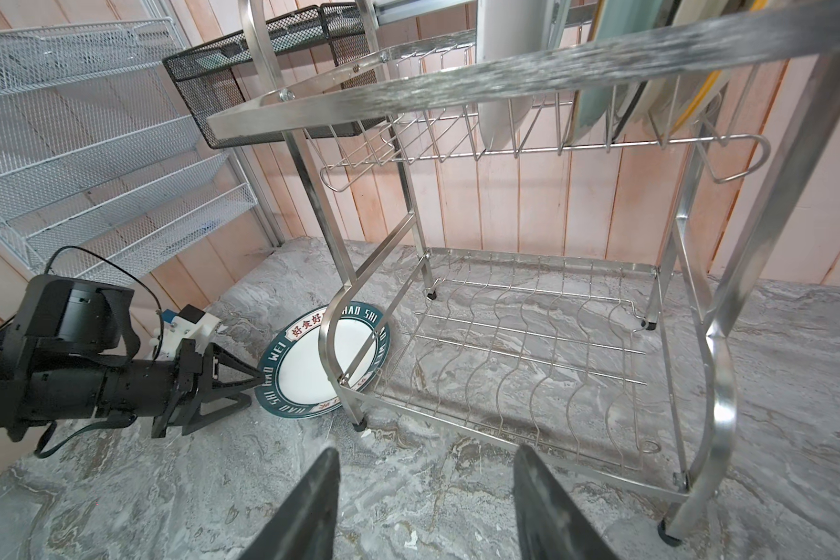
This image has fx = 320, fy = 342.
What is the depth value of the plate at <296, 392> (metres)? A rough figure will do.
0.46
Left or right: where is the dish rack at <531, 353> relative to the jaws?
right
Tell me the distance from the viewpoint to the dish rack at <531, 353>. (Unit: metres) A rough figure will do.
0.43
